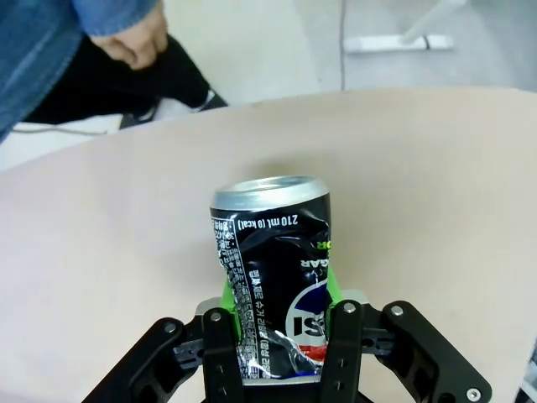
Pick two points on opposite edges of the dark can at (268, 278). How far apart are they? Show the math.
True size ≈ 3.7 cm
Edges: (230, 282), (326, 272)
Apparent size = √((326 − 230)² + (282 − 272)²) = 97 px
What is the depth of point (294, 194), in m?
0.106
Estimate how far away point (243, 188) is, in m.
0.111
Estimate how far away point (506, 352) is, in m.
0.214
